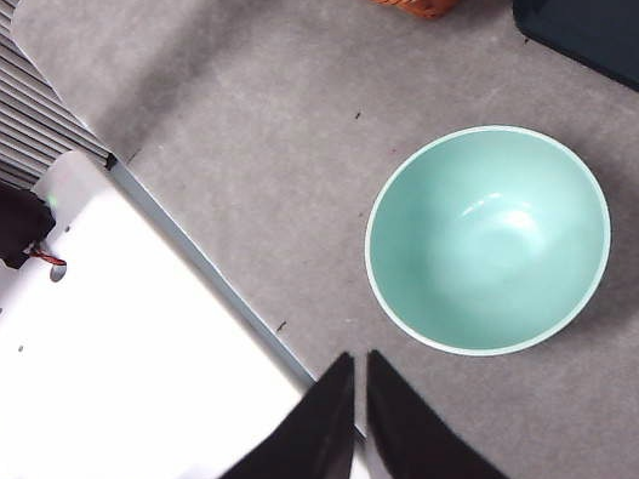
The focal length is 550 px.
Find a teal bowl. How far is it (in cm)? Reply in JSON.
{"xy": [486, 245], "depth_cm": 32.2}
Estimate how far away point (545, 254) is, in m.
0.305
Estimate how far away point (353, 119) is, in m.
0.389
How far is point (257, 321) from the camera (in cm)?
37.1
